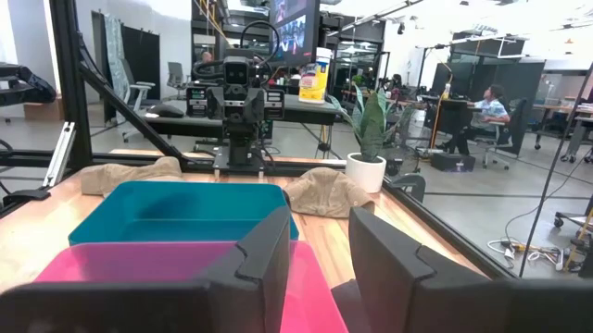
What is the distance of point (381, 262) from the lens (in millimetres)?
77

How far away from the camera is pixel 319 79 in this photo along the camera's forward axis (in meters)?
1.17

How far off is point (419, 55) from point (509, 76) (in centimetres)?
131.6

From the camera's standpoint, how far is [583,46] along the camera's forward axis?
4086 millimetres

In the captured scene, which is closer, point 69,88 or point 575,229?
point 69,88

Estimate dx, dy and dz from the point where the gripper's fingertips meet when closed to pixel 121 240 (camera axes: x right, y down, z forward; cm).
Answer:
(-26.4, 8.7, 33.0)

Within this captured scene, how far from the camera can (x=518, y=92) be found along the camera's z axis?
4285mm

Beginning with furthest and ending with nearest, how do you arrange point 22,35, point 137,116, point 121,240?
point 22,35
point 137,116
point 121,240

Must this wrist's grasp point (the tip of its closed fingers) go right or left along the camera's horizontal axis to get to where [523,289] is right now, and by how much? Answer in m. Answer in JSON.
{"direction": "right", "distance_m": 0.017}

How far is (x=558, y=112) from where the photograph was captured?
4319 millimetres

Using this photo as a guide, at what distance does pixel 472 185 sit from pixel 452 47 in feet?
7.73

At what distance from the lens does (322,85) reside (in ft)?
3.90

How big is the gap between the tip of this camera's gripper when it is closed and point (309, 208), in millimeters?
477

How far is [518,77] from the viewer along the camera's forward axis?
4.27 metres

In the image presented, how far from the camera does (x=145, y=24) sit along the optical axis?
4.47m

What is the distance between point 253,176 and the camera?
0.75 m

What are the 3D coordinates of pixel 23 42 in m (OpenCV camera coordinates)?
(-3.347, -1.562, 3.687)

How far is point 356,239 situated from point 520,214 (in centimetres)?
357.2

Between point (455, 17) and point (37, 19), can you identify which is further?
point (455, 17)

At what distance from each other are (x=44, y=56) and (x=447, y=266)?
17.148 feet

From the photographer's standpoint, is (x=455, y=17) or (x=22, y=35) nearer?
(x=22, y=35)

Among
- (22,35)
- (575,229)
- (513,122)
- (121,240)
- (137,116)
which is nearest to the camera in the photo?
(121,240)

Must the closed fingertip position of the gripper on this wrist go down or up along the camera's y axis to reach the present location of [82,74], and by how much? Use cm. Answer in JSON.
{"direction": "up", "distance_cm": 22.0}

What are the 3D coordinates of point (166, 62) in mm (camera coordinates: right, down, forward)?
(-2001, -1655, 4673)

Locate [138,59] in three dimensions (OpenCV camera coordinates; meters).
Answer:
(-2.339, -1.632, 4.481)

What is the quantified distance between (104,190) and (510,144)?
5291mm

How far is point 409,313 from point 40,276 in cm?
34.0
